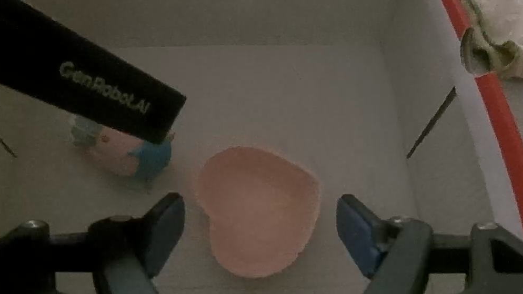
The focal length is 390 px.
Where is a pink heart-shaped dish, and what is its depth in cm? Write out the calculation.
Position in the image: (260, 215)
Edges: (194, 183), (309, 241)
Size in pixels = √((309 - 194)² + (241 - 183)²) = 129 px
Actual size ≈ 6.6 cm
Distance from the camera = focal length × actual size / size in pixels = 390 × 6.6 / 129 = 20.0 cm
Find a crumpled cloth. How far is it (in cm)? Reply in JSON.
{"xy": [508, 41], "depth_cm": 28.5}
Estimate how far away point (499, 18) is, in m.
0.31
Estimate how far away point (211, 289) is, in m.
0.19
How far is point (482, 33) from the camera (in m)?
0.30
